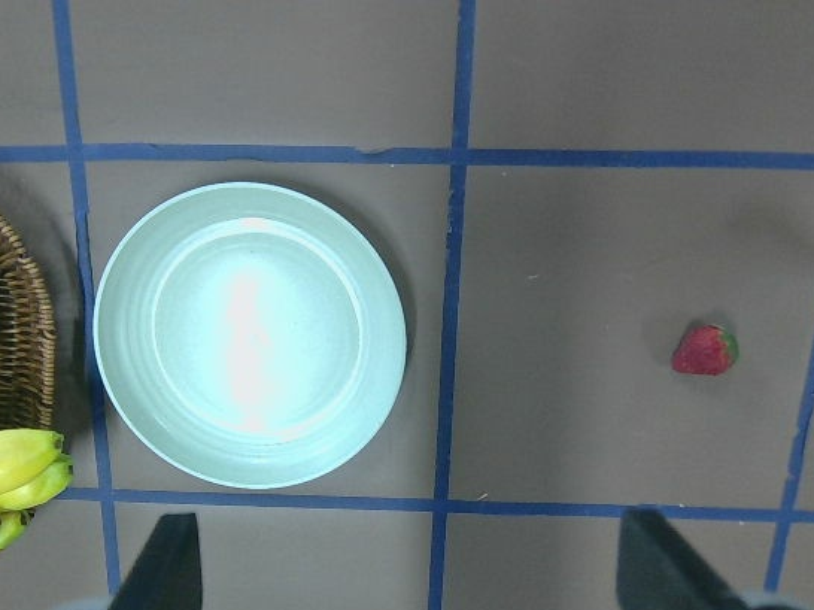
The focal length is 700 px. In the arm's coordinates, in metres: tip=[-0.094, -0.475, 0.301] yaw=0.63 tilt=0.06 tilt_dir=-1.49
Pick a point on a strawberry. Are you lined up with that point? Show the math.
Strawberry: pixel (708, 351)
Where the gripper would land: (400, 303)
Offset right in the image ≈ 0.190 m
Offset up in the image ≈ -0.031 m
Image right, in the arm's axes = (cos(yaw), sin(yaw)) = (cos(0.63), sin(0.63)) = (0.808, 0.589)
Image up, in the arm's axes = (-sin(yaw), cos(yaw)) = (-0.589, 0.808)
Move = offset right × image right + offset up × image up = 0.190 × (0.808, 0.589) + (-0.031) × (-0.589, 0.808) = (0.172, 0.087) m
New position = tip + move = (-0.094, -0.475) + (0.172, 0.087) = (0.078, -0.388) m
Length of the move = √(0.172² + 0.087²) = 0.193 m
Lined up (within 0.02 m)? 0.193 ≥ 0.02, so no
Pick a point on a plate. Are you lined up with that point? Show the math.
Plate: pixel (251, 324)
Where the gripper would land: (400, 303)
Offset right in the image ≈ -0.097 m
Offset up in the image ≈ -0.016 m
Image right, in the arm's axes = (cos(yaw), sin(yaw)) = (cos(0.63), sin(0.63)) = (0.808, 0.589)
Image up, in the arm's axes = (-sin(yaw), cos(yaw)) = (-0.589, 0.808)
Move = offset right × image right + offset up × image up = -0.097 × (0.808, 0.589) + (-0.016) × (-0.589, 0.808) = (-0.069, -0.070) m
New position = tip + move = (-0.094, -0.475) + (-0.069, -0.070) = (-0.163, -0.545) m
Length of the move = √((-0.069)² + (-0.070)²) = 0.098 m
Lined up (within 0.02 m)? 0.098 ≥ 0.02, so no
